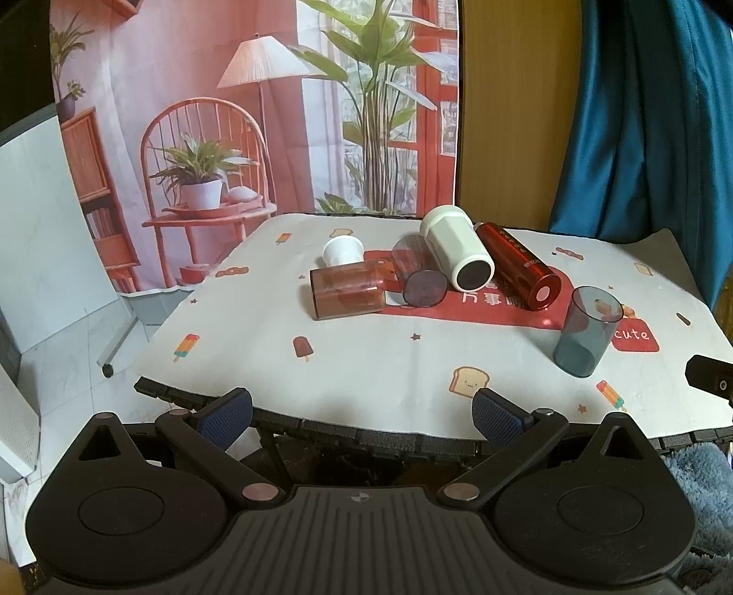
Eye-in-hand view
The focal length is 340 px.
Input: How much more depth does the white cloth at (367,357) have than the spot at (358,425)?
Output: Approx. 2.8 inches.
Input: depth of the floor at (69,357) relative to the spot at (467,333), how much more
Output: Approx. 26.0 inches.
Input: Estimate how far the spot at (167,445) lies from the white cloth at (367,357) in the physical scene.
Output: Approx. 13.0 inches.
